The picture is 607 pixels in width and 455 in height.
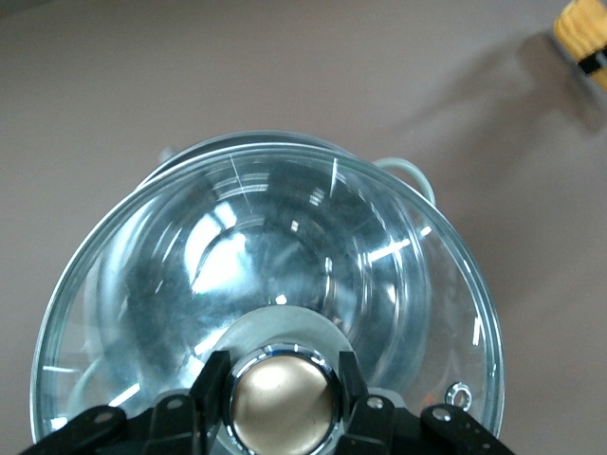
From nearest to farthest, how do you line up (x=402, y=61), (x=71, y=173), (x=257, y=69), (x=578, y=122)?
(x=71, y=173), (x=257, y=69), (x=402, y=61), (x=578, y=122)

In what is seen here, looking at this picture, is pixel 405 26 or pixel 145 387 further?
pixel 405 26

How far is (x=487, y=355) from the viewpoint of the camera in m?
0.202

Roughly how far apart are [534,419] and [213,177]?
1.530 ft

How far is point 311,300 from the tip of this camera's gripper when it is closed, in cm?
7.0

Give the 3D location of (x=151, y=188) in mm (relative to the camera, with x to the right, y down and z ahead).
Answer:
(-80, -22, 188)

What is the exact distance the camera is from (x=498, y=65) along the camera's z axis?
45.8 centimetres

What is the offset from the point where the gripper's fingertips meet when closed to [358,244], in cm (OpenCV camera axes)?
(4.2, -5.5, 5.8)

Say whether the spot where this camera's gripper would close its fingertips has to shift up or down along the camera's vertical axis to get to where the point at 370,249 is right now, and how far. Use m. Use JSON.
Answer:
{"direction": "up", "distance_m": 0.051}

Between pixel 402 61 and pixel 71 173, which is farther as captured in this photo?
pixel 402 61

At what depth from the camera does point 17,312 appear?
1.139 feet

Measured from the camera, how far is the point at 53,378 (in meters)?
0.180

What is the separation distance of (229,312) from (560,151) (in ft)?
1.533

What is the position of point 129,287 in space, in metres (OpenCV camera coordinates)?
(-0.098, 0.031, 0.203)

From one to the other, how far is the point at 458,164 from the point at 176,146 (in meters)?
0.322

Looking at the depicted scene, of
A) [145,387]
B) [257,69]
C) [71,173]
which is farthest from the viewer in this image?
[257,69]

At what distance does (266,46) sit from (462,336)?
14.09 inches

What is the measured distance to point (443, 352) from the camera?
21.9cm

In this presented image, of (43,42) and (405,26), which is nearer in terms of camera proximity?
(43,42)

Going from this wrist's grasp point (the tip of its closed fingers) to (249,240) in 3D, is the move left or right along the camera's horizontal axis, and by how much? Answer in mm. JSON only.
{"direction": "left", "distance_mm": 24}

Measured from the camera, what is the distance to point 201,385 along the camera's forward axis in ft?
0.426

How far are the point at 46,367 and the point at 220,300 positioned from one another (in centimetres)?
9.0

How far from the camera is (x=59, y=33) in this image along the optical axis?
14.64 inches

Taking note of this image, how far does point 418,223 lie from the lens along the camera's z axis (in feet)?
0.684

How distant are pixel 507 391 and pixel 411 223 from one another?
1.110ft

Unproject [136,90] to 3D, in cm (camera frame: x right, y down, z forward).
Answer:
(-17.8, -14.7, 38.1)

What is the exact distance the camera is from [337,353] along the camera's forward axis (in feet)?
0.508
